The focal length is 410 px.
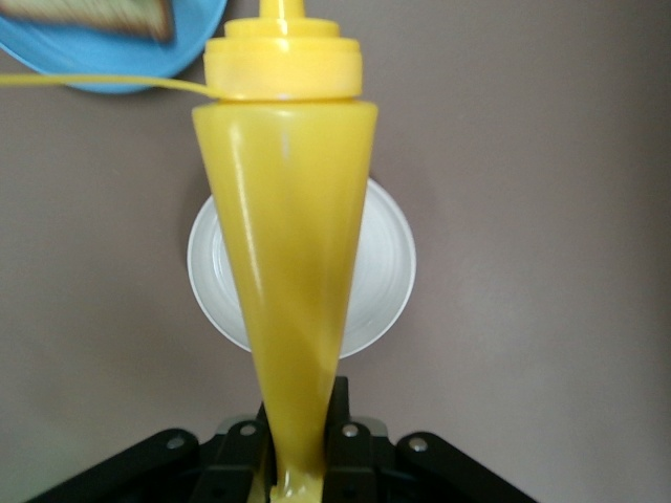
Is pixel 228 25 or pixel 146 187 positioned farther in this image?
pixel 146 187

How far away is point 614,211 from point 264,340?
39.2 centimetres

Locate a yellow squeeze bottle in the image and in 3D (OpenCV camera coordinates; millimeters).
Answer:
(288, 263), at (-11, 2, 91)

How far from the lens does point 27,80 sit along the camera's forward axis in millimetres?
286

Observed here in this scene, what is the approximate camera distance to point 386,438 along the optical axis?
12.1cm

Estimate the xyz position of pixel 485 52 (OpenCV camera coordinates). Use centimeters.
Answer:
(11.3, -15.3, 30.7)

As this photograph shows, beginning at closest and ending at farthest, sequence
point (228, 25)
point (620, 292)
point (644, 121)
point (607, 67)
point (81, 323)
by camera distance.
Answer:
point (228, 25)
point (607, 67)
point (644, 121)
point (81, 323)
point (620, 292)

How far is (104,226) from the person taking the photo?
1.129ft

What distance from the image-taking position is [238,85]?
0.079 meters

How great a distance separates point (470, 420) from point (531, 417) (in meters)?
0.076

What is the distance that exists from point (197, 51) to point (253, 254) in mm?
248

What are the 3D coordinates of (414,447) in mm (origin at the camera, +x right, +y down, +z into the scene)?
(20, 52, 107)

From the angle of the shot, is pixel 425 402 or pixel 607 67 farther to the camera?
pixel 425 402

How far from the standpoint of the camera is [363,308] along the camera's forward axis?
383mm

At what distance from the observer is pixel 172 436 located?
0.367 feet

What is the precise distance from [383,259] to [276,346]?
26.8 cm

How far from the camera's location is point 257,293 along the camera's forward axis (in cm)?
9.5

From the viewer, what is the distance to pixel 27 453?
0.452 metres
